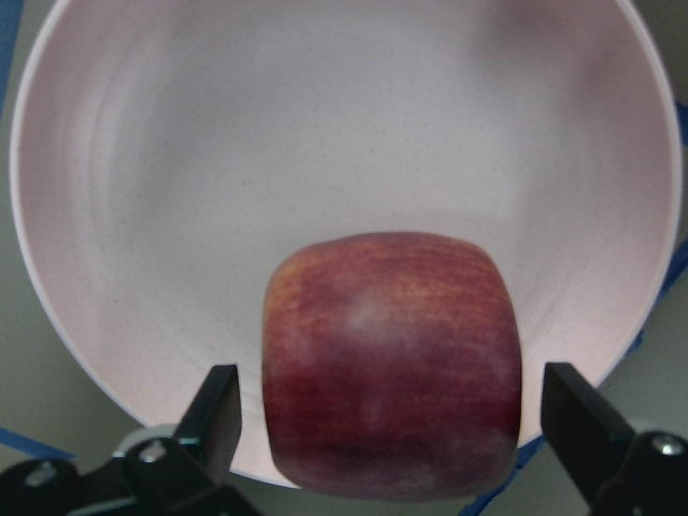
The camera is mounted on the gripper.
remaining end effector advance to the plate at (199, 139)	16 millimeters
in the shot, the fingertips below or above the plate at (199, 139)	below
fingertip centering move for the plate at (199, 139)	left: 61 millimeters / up: 74 millimeters
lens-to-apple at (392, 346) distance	112 millimeters
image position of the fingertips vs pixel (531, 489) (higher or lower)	higher
